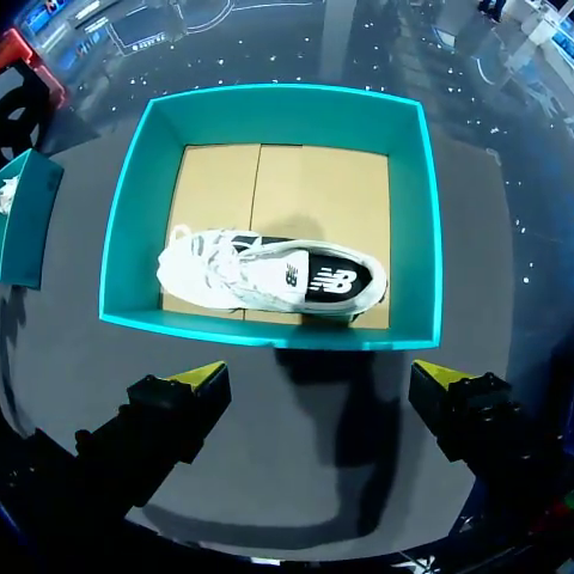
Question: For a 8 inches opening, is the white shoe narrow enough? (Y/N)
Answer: Y

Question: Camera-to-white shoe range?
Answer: 10.4 inches

